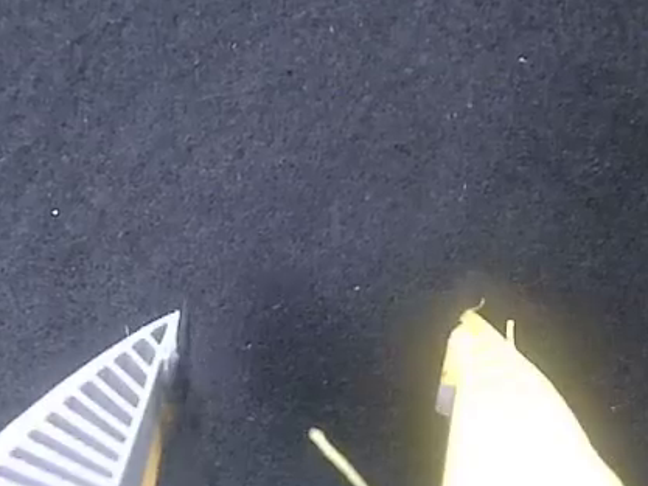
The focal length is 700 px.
Say the depth of the surface at (359, 474). 155 millimetres
Please tell me the depth of the surface at (530, 469) as seen from the camera. 92 millimetres
Calculate the distance from the surface at (219, 73) to the surface at (435, 475). 99 millimetres
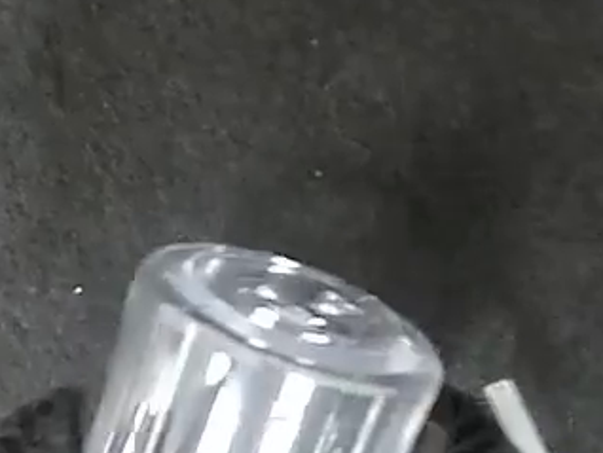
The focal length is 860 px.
Say the depth of the surface at (71, 122). 127 millimetres
Please tell me the depth of the surface at (88, 395) as seen from the camera. 138 millimetres
Calculate the distance from the surface at (71, 122) to the surface at (95, 27). 14 millimetres
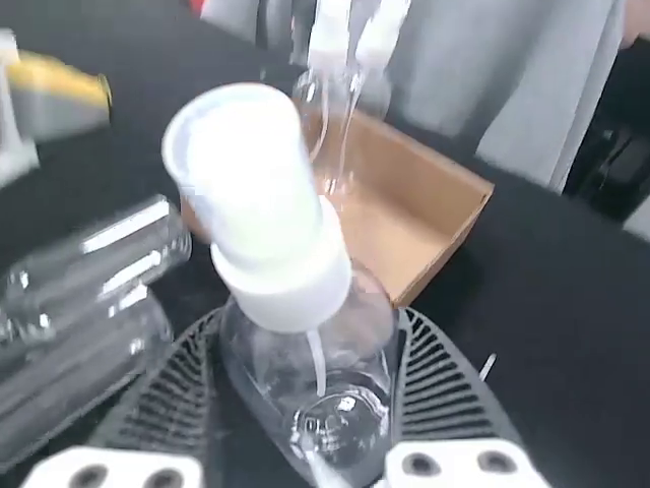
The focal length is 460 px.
Say the depth of the surface at (80, 352). 217 millimetres
Please tell me the depth of the surface at (347, 39) as seen from the camera. 268 millimetres
Calculate the distance from the surface at (173, 56) to the surface at (92, 190). 195 millimetres
